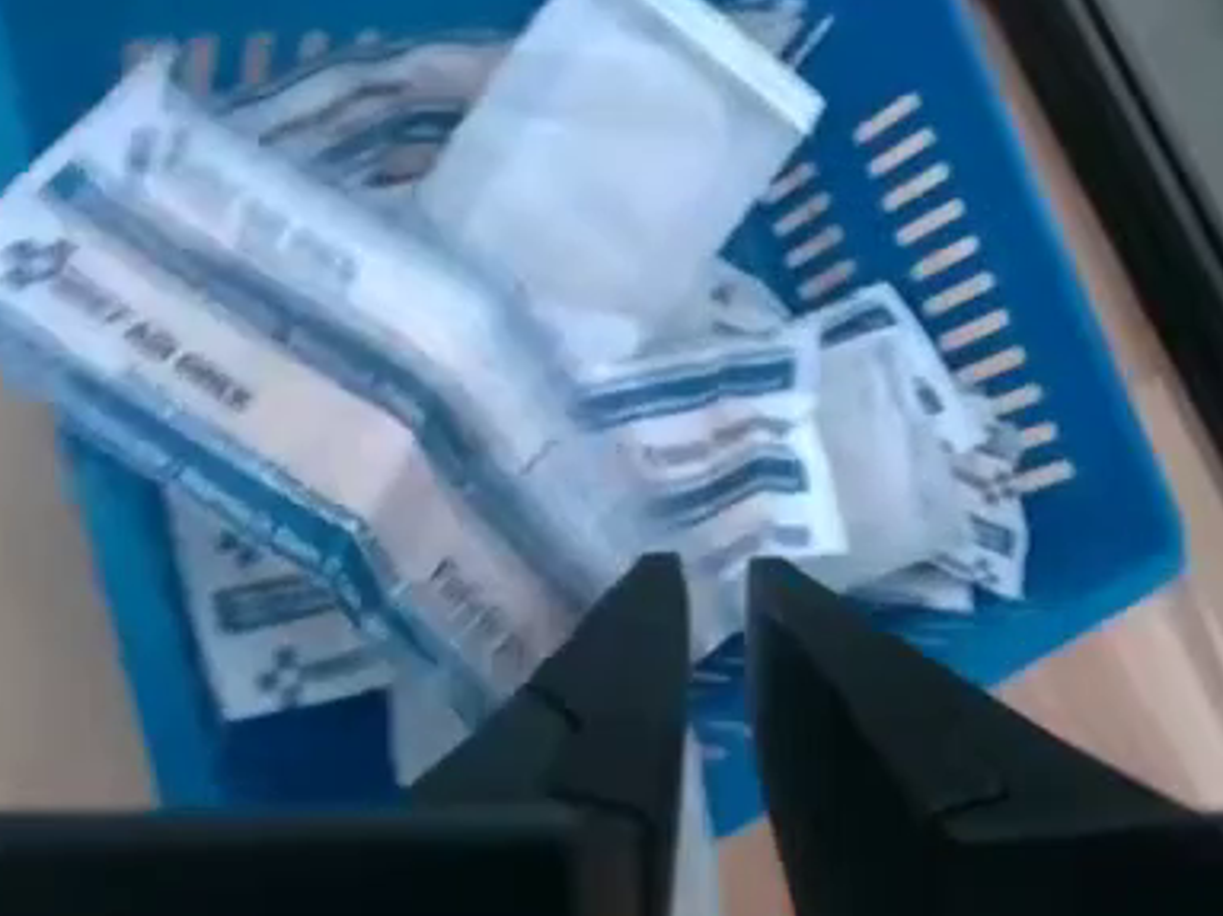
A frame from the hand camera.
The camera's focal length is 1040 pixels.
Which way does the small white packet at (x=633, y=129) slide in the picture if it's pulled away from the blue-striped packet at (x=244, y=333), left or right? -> Right
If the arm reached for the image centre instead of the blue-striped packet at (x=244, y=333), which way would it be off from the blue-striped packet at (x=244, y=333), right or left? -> Right
